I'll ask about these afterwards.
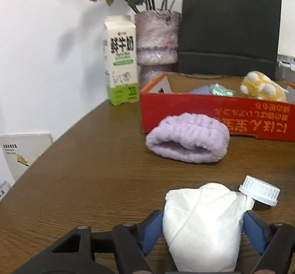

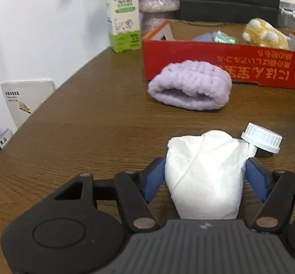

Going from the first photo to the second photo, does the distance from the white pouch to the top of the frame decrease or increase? decrease
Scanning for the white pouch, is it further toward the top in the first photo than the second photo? no
